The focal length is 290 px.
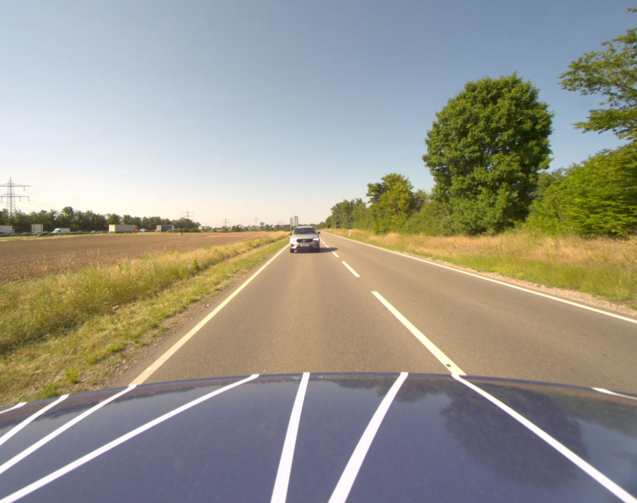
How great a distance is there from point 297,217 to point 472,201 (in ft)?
193

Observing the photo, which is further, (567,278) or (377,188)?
(377,188)

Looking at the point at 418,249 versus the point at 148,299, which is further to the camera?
the point at 418,249

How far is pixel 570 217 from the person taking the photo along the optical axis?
10.5 metres

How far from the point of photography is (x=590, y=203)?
33.4ft

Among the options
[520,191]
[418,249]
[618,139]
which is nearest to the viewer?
[618,139]

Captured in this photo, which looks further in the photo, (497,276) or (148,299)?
(497,276)

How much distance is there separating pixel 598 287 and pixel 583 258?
3126 millimetres

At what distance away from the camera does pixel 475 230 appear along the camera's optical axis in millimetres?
15735

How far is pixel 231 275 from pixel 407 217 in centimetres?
2372

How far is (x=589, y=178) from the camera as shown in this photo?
10.9 metres

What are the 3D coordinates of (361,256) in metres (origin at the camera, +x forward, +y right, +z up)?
(15.48, 2.22, -0.24)

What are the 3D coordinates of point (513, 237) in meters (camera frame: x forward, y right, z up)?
(13.41, 8.73, 0.68)

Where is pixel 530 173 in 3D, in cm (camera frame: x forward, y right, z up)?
(1550, 1112, 418)

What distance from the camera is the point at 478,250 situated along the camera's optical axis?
1439cm

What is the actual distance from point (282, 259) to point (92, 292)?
9.01m

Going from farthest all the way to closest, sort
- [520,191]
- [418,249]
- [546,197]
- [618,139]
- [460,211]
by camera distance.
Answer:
[418,249]
[460,211]
[520,191]
[546,197]
[618,139]

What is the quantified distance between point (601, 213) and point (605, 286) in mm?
5161

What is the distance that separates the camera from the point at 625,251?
8.86 m

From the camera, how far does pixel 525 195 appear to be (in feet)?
47.7

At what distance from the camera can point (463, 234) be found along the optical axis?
16369mm

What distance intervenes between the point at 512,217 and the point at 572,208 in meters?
2.94

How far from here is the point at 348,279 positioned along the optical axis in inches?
359
